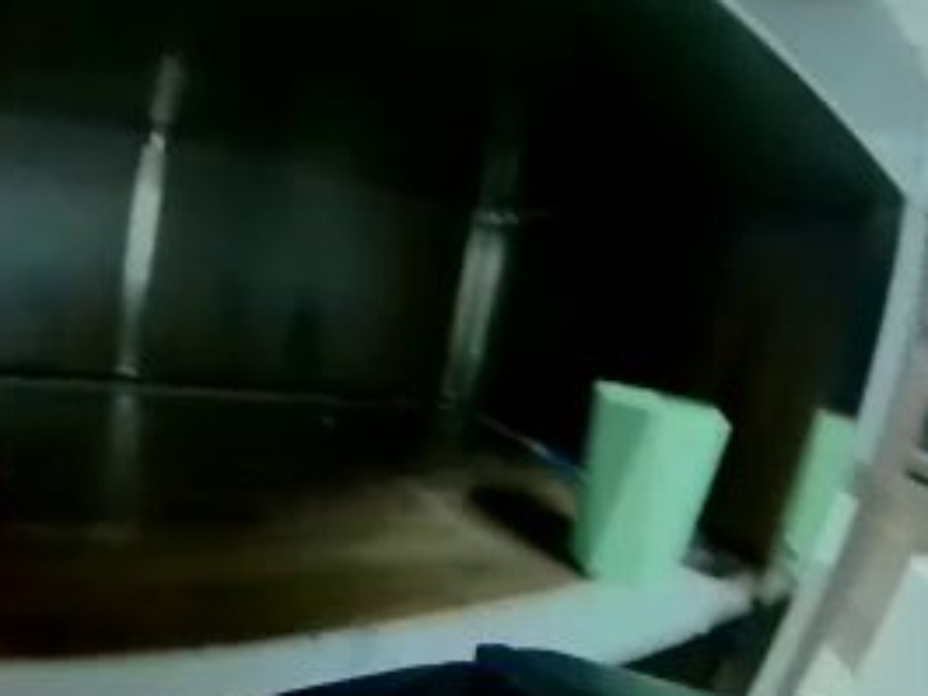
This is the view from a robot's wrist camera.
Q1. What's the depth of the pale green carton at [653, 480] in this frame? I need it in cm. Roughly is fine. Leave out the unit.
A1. 23

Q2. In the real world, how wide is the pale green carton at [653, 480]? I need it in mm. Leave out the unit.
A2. 62

